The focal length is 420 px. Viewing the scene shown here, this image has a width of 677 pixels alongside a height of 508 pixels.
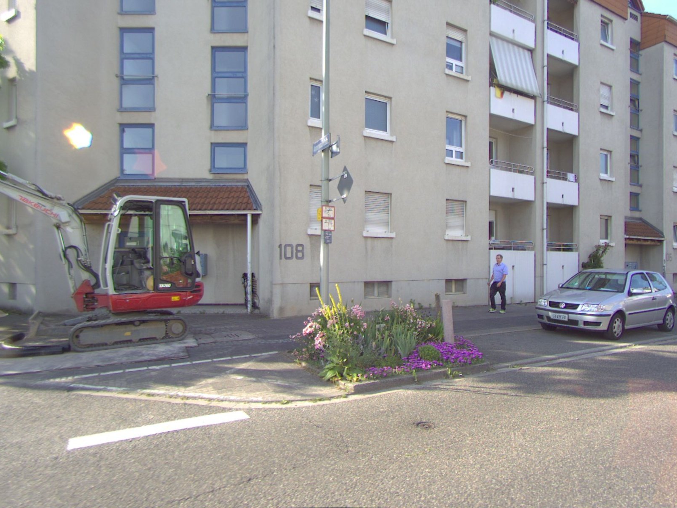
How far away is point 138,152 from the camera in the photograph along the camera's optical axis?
12473mm

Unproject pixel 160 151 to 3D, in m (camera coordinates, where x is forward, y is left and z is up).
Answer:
(12.38, 5.29, 2.90)

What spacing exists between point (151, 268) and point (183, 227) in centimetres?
88

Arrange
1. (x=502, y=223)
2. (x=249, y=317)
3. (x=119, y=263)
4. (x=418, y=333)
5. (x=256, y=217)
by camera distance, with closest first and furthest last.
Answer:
(x=418, y=333), (x=119, y=263), (x=249, y=317), (x=256, y=217), (x=502, y=223)

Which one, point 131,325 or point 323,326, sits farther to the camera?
point 131,325

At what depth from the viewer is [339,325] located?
21.1 feet

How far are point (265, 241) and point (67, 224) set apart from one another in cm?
450

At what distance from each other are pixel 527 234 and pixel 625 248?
888 centimetres

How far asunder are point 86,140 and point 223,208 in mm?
4375

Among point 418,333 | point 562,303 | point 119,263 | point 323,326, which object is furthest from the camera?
point 562,303

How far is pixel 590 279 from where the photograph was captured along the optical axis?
34.0ft

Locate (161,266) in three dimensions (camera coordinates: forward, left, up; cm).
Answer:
(740, 314, -22)

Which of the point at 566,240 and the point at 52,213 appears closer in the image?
the point at 52,213

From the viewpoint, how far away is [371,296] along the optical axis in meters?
12.1

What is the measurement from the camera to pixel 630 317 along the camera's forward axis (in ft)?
29.4

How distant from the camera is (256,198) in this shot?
11.4 meters

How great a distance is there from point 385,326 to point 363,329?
874 millimetres

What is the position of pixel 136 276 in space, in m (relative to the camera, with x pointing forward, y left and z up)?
(7.98, 3.87, -0.41)

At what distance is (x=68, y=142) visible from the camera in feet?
36.9

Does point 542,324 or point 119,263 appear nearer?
point 119,263

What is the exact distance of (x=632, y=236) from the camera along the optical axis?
63.9 feet

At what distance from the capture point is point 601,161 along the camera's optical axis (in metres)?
18.5

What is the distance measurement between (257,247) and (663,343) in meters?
9.21
